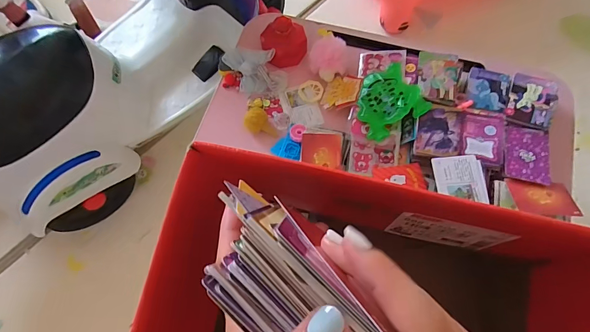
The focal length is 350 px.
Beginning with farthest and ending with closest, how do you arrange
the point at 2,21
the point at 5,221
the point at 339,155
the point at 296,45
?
the point at 2,21, the point at 5,221, the point at 296,45, the point at 339,155

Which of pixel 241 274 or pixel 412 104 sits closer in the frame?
pixel 241 274

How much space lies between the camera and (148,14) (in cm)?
83.5

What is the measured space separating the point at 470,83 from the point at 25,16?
1.014 metres

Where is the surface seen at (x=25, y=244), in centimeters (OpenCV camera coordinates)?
(-61.3, 18.0, 77.6)

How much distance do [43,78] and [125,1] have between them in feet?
2.008

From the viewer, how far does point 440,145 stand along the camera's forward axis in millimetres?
541

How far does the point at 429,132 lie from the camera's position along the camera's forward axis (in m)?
0.551

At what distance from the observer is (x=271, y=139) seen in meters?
0.586

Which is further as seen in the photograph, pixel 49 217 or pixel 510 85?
pixel 49 217

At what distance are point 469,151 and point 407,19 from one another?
557mm

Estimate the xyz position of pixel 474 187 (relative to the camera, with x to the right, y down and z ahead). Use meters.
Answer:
(0.253, 0.030, 0.507)

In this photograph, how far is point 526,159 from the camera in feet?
1.759

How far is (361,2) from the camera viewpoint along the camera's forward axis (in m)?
1.059

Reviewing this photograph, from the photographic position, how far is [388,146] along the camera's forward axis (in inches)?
21.74

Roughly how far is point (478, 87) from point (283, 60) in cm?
32.4

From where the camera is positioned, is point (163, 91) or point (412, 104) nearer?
point (412, 104)

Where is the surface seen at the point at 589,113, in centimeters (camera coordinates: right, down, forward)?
(71.5, -12.6, 89.0)

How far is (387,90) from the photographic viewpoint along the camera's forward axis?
0.574 meters

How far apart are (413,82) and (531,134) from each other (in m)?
0.193

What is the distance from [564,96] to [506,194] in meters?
0.219

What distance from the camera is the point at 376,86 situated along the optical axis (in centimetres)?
58.4

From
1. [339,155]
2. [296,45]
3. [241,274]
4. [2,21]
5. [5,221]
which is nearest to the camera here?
[241,274]
